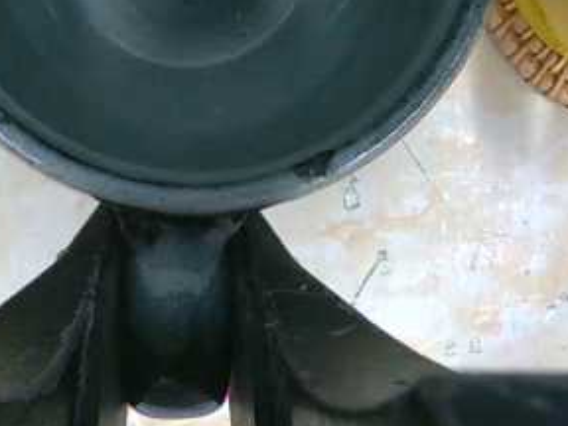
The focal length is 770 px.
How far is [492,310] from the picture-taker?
0.229m

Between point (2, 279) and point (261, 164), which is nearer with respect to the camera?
point (261, 164)

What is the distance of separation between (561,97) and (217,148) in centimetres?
13.7

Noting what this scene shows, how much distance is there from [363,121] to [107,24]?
42mm

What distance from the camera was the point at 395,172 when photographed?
0.705 feet

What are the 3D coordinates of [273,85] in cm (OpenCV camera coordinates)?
(-0.2, -1.8, 11.0)

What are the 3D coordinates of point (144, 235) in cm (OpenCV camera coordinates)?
(-2.1, 0.3, 11.6)

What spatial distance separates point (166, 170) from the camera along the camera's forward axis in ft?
0.317

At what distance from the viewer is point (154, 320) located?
0.090 m

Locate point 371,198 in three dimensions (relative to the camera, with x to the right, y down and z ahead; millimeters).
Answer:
(23, -4, 216)

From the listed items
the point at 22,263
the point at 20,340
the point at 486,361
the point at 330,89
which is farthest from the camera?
the point at 486,361

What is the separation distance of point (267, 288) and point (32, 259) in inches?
5.09

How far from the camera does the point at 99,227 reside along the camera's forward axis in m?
0.118

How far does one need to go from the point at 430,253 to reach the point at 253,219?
10.7 centimetres

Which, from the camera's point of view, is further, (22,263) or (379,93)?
(22,263)

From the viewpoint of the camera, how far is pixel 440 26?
0.099 meters

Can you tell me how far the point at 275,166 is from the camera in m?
0.097

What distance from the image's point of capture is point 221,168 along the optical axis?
9.8 cm

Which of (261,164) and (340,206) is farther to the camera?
(340,206)

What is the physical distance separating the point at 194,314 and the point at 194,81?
0.038 m

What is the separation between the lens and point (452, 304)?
0.227 metres

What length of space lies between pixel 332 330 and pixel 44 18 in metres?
0.059

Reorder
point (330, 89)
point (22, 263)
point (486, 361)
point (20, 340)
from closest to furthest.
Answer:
point (20, 340)
point (330, 89)
point (22, 263)
point (486, 361)
